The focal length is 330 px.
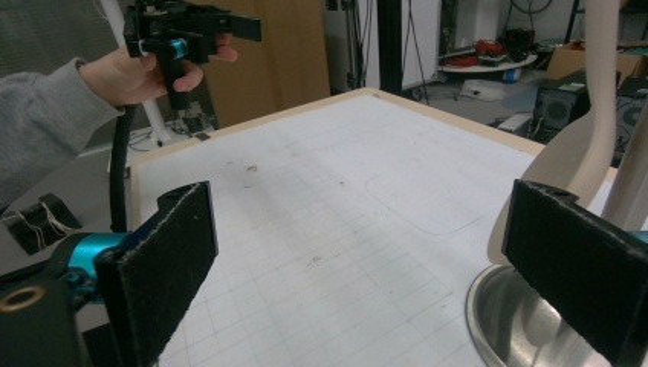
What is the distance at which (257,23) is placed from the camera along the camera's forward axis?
0.350 m

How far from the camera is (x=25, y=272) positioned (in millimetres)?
1417

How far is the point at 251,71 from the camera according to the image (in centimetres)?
193.9

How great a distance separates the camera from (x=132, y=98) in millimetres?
384

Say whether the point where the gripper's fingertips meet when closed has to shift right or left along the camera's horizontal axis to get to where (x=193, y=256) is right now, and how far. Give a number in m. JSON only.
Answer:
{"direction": "left", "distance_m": 0.041}

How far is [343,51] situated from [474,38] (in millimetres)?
1486

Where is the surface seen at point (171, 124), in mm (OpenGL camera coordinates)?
(-1014, 390, -2213)

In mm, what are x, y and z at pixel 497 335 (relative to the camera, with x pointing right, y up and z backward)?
(129, -114, -246)

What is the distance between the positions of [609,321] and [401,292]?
0.242 m

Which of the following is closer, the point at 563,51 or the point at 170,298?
the point at 170,298

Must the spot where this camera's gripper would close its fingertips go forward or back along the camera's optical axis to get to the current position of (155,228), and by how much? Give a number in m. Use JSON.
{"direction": "back", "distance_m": 0.045}

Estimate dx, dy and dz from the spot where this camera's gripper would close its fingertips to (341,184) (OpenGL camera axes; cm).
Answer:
(1.5, 0.5, -34.2)

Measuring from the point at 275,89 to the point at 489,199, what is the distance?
185.2 centimetres

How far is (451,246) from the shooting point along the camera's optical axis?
33.0cm

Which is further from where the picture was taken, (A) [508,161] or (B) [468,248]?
(A) [508,161]

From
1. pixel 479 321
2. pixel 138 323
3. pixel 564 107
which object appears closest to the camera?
pixel 138 323

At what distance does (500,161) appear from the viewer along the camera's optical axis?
45.2 centimetres

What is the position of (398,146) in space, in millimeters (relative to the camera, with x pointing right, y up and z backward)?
(118, 59, -530)

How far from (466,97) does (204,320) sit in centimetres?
290.1

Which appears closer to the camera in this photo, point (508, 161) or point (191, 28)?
point (191, 28)

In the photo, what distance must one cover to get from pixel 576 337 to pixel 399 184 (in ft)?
0.793

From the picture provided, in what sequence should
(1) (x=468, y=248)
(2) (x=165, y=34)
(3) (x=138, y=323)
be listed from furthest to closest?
(1) (x=468, y=248) → (2) (x=165, y=34) → (3) (x=138, y=323)

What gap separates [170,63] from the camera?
1.154 ft

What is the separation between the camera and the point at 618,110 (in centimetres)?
142.4

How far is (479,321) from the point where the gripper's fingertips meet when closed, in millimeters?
207

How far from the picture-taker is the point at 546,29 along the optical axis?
3.205 m

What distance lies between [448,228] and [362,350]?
0.541 ft
